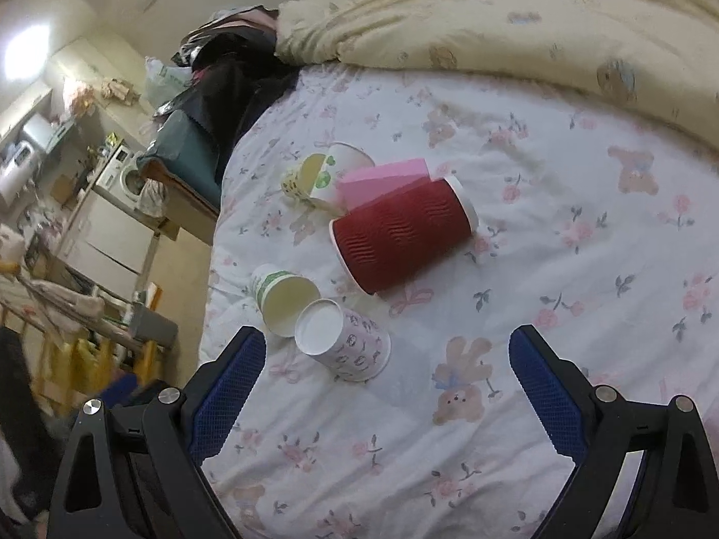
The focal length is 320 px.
- What is wider in real life, the patterned paper cup at pixel (349, 343) or the dark red ribbed cup at pixel (392, 236)? Format: JSON
- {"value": "dark red ribbed cup"}
- For a robot that picked up the washing machine at pixel (118, 183), which way would it carry it to reach the dark red ribbed cup at pixel (392, 236), left or right in the frame? Format: JSON
- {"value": "right"}
- In the image, going from the washing machine at pixel (118, 183) to the patterned paper cup at pixel (349, 343), is the direction up or down? Format: JSON
- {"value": "down"}
- Horizontal direction for moving the washing machine at pixel (118, 183) to the patterned paper cup at pixel (349, 343)? (left/right)
Format: JSON
- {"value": "right"}
- Seen from the camera, does the washing machine at pixel (118, 183) have to move closer or farther to get over to the patterned paper cup at pixel (349, 343)? Format: JSON
- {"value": "closer"}
- To get the patterned paper cup at pixel (349, 343) to the dark red ribbed cup at pixel (392, 236), which way does it have to go in the frame: down or up? Format: JSON
- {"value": "up"}
- If the dark red ribbed cup at pixel (392, 236) were pushed to the washing machine at pixel (118, 183), would it move closer to the viewer or farther from the viewer? Format: JSON
- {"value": "farther"}
